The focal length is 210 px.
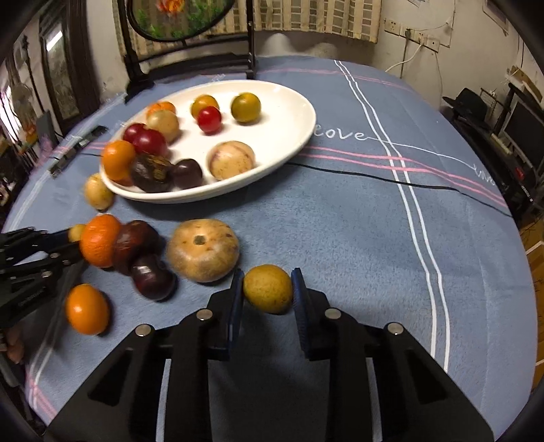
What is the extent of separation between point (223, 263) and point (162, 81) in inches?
23.98

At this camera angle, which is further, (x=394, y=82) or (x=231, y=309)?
(x=394, y=82)

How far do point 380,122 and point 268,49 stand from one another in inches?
37.45

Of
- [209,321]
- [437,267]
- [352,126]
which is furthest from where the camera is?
[352,126]

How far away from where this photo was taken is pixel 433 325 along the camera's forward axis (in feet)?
0.315

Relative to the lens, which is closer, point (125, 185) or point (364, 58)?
point (125, 185)

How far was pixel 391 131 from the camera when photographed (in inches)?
8.81

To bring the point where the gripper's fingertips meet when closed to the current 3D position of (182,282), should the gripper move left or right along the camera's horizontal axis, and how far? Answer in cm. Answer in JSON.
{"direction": "left", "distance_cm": 6.0}

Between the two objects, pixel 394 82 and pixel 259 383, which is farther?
pixel 394 82

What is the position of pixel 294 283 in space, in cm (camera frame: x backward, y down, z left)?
(-10.6, 3.3, -1.3)

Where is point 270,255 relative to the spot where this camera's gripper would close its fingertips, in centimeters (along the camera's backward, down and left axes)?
(-1.0, -1.4, 0.0)

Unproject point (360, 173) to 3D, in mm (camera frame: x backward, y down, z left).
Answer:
(-180, -45, -86)

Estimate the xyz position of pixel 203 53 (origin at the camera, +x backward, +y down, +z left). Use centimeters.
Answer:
(-83.7, -92.9, 36.2)

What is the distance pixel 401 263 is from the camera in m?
0.128

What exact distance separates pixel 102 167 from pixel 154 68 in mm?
458

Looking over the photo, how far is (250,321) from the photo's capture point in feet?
0.373

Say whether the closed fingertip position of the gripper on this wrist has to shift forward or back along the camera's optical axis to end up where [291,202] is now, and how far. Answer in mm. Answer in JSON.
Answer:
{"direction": "forward", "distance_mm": 36}

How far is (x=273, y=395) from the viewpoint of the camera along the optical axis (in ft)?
0.283

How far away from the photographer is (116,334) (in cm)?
10.3

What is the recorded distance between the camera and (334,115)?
248 mm

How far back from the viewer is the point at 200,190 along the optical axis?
5.31 inches

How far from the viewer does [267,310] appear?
10.6 centimetres

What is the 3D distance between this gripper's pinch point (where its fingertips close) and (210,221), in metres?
0.053

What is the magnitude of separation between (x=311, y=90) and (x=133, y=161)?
1.000ft

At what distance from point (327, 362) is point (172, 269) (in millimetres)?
118

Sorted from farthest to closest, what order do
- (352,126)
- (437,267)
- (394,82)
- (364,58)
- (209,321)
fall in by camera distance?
(364,58) → (394,82) → (352,126) → (437,267) → (209,321)

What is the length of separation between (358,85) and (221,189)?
376 millimetres
